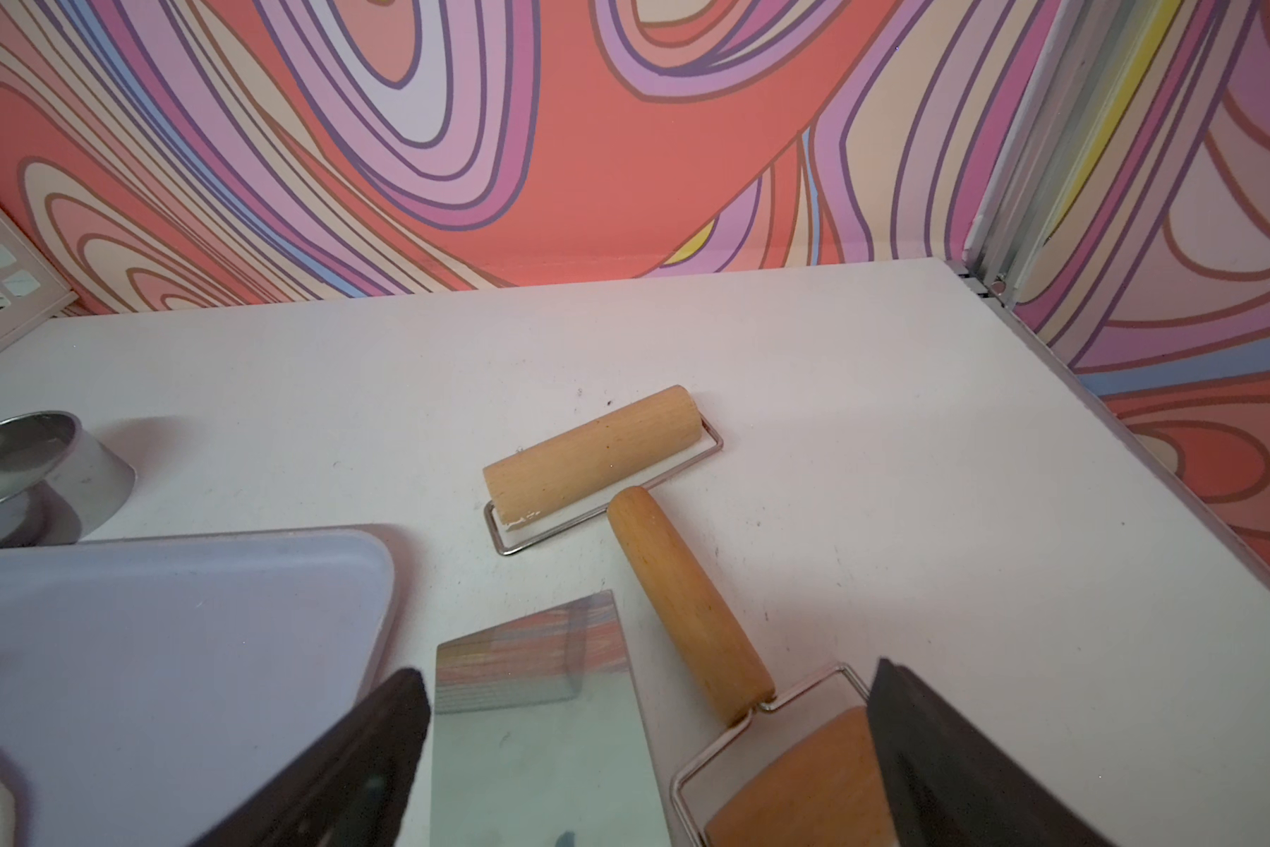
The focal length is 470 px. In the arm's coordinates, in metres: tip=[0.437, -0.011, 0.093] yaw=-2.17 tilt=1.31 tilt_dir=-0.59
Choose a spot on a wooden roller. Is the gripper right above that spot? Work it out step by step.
Wooden roller: at (590, 457)
Spot straight below the gripper: (666, 794)
Error right in the image ≈ -0.037 m
Error up in the image ≈ 0.124 m
Image right, in the arm's axes = (cos(yaw), sin(yaw)) = (cos(-2.17), sin(-2.17)) = (-0.564, -0.826)
Image up, in the arm's axes = (-sin(yaw), cos(yaw)) = (0.826, -0.564)
Move = error right · image right + error up · image up = -0.037 · (-0.564, -0.826) + 0.124 · (0.826, -0.564) = (0.123, -0.039) m
Target = tip + move = (0.437, -0.011) + (0.123, -0.039) = (0.560, -0.050) m
Distance to move = √(0.123² + (-0.039)²) = 0.129 m
Lined up (within 0.02 m)? 0.129 ≥ 0.02, so no
